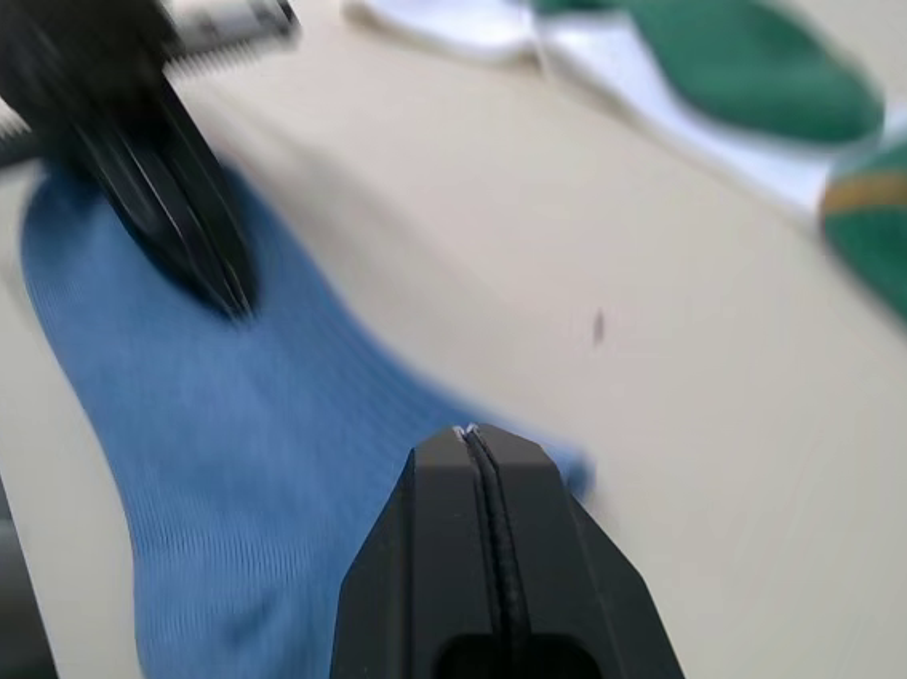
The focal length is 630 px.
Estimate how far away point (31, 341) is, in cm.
18.9
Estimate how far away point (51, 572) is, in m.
0.143
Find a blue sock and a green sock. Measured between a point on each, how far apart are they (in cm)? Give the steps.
Blue sock: at (258, 438), depth ≈ 15.7 cm
Green sock: at (744, 63), depth ≈ 25.2 cm
Gap in the image plane ≈ 22.5 cm
Depth gap = 25.2 − 15.7 = 9.5 cm
Total distance = √(gap in the image plane² + depth gap²) = √(22.5² + 9.5²) = 24.4 cm
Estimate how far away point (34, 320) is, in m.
0.195
